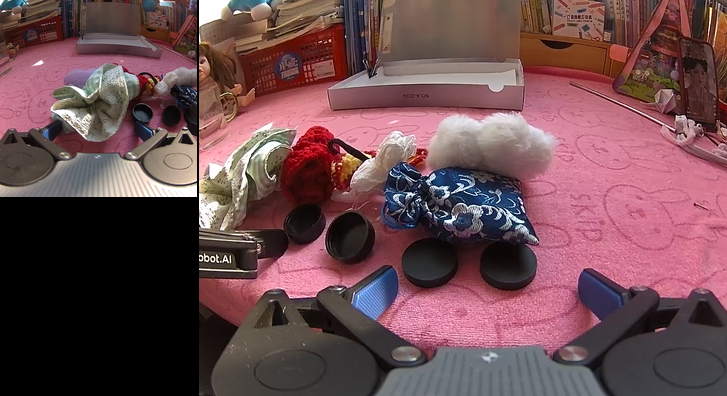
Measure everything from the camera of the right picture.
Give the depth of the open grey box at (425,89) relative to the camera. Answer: 35.8 centimetres.
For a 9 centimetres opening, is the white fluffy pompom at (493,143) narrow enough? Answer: Yes.
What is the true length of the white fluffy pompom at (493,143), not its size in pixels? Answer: 8.5 centimetres.
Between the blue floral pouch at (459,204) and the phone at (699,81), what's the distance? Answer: 46.0 centimetres.
